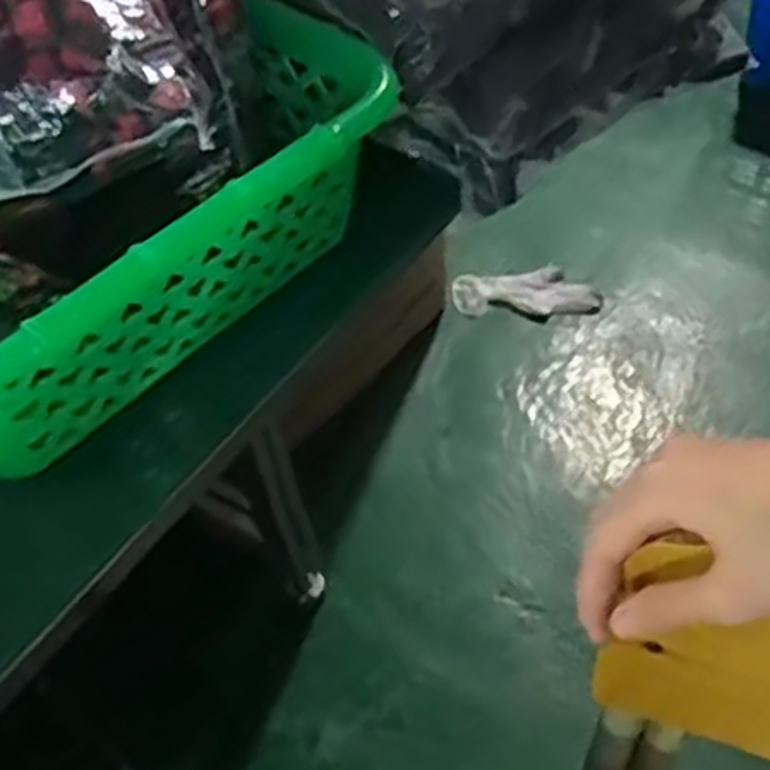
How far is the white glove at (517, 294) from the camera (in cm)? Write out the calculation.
Edge pixels: (452, 305), (598, 291)
True size ≈ 22.9 cm
Size in the image = √((598 - 452)² + (305 - 291)²) = 147 px
Focal length ≈ 990 px
Depth = focal length × true size / size in the image = 990 × 22.9 / 147 = 154.2 cm
